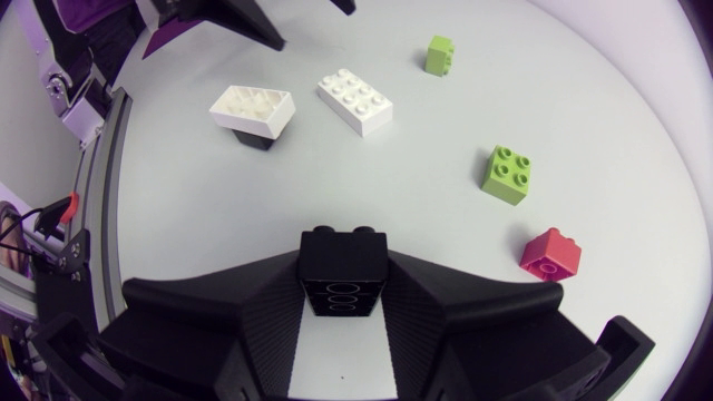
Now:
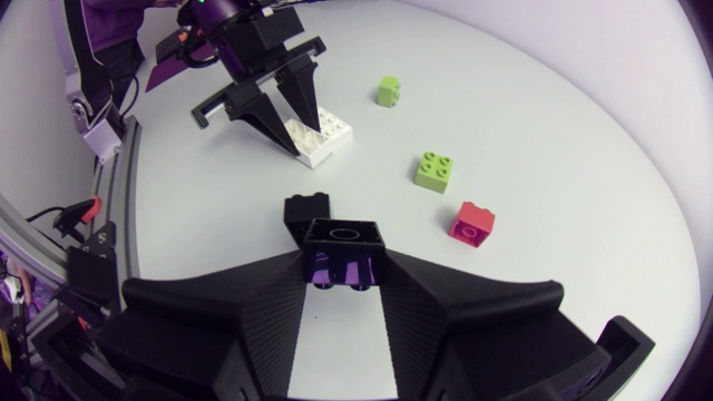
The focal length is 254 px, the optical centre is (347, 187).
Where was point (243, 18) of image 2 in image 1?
out of view
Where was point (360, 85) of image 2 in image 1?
[399, 45]
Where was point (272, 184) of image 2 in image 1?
[287, 178]
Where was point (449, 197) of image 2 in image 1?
[524, 213]
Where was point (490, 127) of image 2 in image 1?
[557, 116]
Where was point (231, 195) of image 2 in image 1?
[227, 191]
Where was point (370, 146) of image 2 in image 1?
[420, 128]
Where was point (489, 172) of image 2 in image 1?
[562, 177]
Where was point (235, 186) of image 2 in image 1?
[233, 178]
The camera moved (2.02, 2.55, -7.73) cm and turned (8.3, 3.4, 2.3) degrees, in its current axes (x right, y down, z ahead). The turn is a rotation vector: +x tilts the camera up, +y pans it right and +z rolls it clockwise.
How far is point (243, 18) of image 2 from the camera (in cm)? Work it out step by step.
Match in image 1: out of view, so can't triangulate
Estimated depth ≈ 18.2 cm
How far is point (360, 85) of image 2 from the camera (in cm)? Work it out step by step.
Match in image 1: (399, 45)
Lens distortion: too large to triangulate
Estimated depth ≈ 36.5 cm
